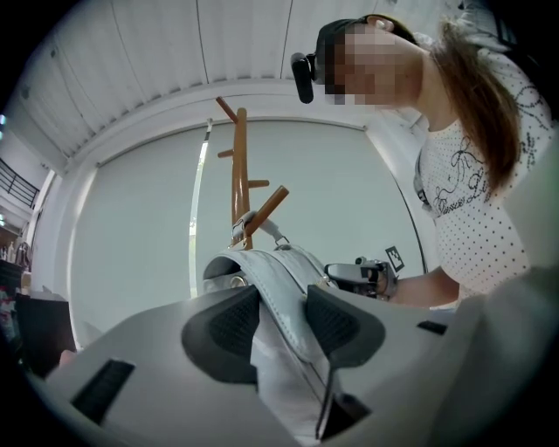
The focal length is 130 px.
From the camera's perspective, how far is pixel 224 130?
100.8 centimetres

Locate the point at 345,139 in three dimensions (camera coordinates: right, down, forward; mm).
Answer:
(672, -862, 1152)

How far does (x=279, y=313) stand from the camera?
8.3cm

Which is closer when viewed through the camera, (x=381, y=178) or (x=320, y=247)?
(x=320, y=247)

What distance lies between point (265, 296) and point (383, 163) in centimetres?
163.6

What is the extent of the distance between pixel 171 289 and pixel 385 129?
2.267 metres

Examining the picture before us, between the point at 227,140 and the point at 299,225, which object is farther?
the point at 227,140

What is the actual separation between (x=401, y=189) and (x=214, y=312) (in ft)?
5.315

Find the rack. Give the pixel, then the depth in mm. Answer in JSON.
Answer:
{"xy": [240, 165], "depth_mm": 259}

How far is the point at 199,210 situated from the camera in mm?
725

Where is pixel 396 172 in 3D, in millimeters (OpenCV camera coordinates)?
(1193, -513, 1043)

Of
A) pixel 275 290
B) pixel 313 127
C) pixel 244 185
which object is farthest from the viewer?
pixel 313 127

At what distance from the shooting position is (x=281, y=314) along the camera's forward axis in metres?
0.083

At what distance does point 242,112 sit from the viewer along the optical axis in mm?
335

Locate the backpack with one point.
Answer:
[281, 287]

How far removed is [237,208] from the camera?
0.706 ft

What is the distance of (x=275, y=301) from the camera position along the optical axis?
0.088 m

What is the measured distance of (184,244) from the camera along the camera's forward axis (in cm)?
64.7

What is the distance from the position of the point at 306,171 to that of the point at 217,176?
2.070ft
